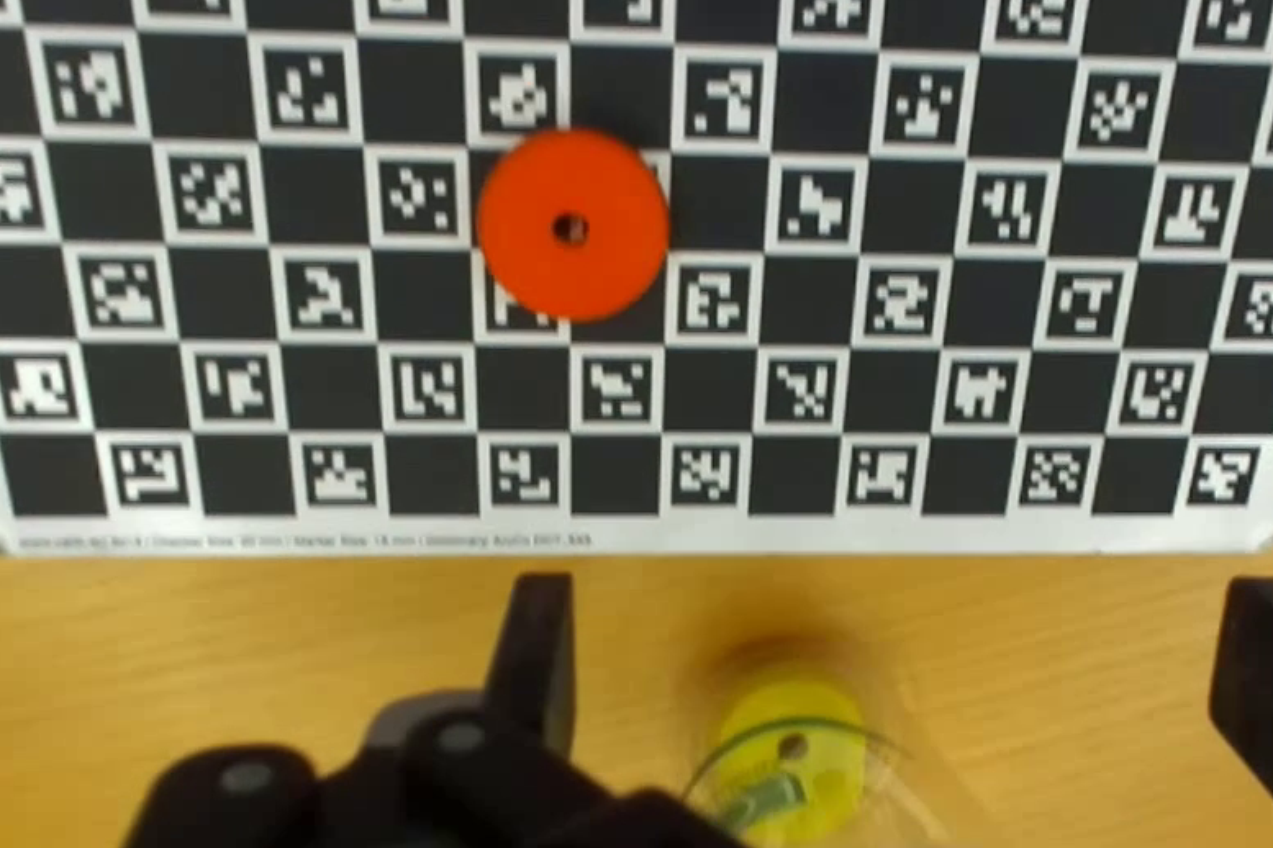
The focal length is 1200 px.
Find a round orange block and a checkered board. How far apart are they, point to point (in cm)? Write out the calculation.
Round orange block: pixel (570, 202), depth ≈ 23.0 cm
Checkered board: pixel (1000, 87), depth ≈ 23.7 cm
Gap across the image ≈ 8.8 cm
Depth gap = 23.7 - 23.0 = 0.7 cm
Straight-line distance = √(gap across the image² + depth gap²) = √(8.8² + 0.7²) = 8.8 cm
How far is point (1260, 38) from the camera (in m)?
0.237
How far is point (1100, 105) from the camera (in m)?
0.240
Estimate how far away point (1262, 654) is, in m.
0.147
